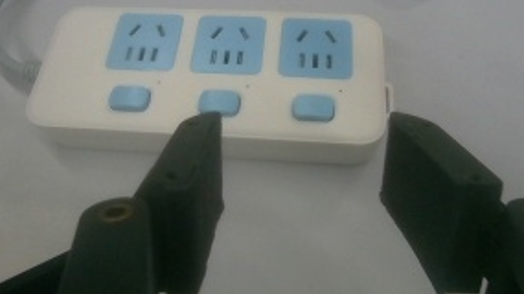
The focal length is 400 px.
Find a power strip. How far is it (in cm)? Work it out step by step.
Pixel: (146, 67)
Endpoints: (38, 75), (389, 91)
Size in the image = sqrt((389 - 38)^2 + (91 - 75)^2) = 351 px
Physical size ≈ 16.8 cm
Depth = focal length * physical size / size in the image = 400 * 16.8 / 351 = 19.1 cm
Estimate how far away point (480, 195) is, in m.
0.070
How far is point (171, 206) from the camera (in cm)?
7.1
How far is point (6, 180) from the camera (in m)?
0.201
